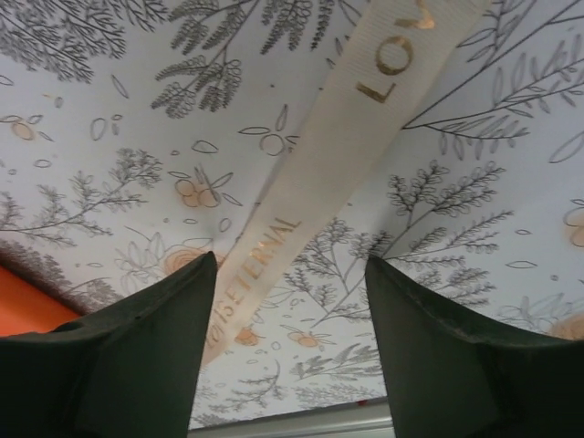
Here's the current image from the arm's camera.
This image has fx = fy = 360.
Query: Give the lateral move that would center the gripper on the cream ribbon at (398, 49). Roughly is fine. Tell me briefly.
Result: Close to 1 inch to the right.
